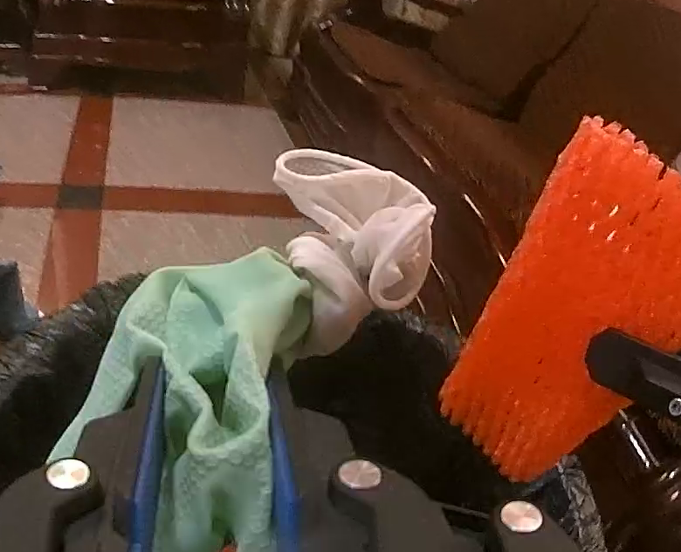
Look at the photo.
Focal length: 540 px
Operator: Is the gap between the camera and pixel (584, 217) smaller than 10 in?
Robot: Yes
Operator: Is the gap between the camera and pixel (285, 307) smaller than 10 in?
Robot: Yes
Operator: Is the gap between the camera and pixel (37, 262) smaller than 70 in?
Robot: Yes
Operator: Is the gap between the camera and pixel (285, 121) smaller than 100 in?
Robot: Yes
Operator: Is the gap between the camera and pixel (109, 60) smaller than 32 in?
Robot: No
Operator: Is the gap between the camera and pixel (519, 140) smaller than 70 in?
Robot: Yes
